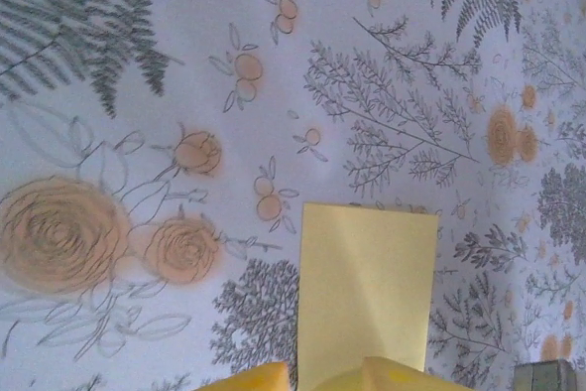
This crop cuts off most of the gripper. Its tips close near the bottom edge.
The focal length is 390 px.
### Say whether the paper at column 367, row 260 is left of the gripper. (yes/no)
no

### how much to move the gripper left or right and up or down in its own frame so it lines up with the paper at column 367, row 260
1.0 inches to the right, 1.3 inches down

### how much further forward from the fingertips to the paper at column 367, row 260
4.7 inches

